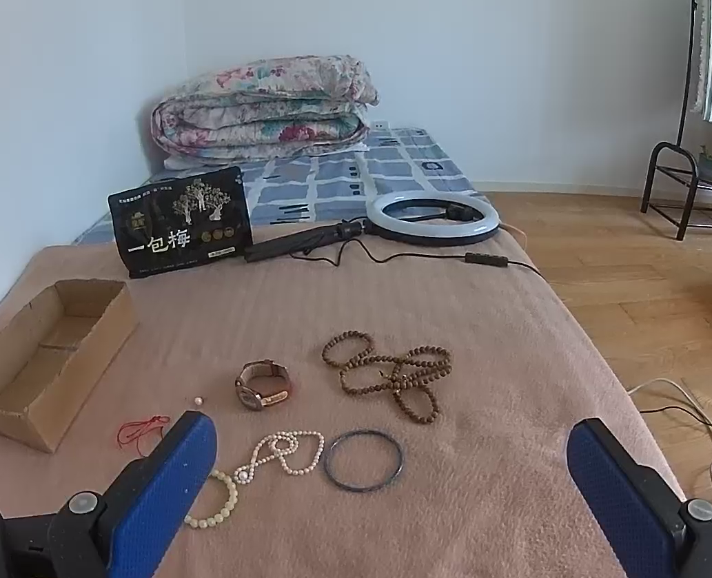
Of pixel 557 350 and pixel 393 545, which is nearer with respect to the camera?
pixel 393 545

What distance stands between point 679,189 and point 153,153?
250.3 centimetres

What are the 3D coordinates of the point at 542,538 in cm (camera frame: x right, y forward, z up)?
(14.7, 27.6, -20.3)

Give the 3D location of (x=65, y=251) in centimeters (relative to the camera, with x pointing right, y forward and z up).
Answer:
(-63.7, 76.5, 8.2)

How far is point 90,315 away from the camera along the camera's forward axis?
0.56 meters

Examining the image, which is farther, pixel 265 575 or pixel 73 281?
pixel 73 281

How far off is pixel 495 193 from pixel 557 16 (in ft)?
3.03

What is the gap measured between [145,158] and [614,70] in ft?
6.78

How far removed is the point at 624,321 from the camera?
1.03m

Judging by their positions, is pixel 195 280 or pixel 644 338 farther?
pixel 644 338

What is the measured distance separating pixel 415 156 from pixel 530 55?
2.881 feet

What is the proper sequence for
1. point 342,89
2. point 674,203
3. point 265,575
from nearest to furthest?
point 265,575 < point 342,89 < point 674,203

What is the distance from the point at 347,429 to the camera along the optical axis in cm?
39.5

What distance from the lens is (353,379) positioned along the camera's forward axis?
45.2 centimetres

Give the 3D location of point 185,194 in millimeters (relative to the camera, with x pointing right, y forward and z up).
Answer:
(-283, 651, 155)

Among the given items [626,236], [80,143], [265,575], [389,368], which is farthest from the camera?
[626,236]

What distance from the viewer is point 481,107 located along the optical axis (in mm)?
1719

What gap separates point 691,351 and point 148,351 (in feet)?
4.08

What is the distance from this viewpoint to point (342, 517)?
31.1 cm

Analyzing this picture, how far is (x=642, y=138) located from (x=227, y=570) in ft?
7.78

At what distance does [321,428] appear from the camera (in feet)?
1.30

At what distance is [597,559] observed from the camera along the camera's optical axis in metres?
0.25

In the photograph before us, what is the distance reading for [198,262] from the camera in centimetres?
69.5
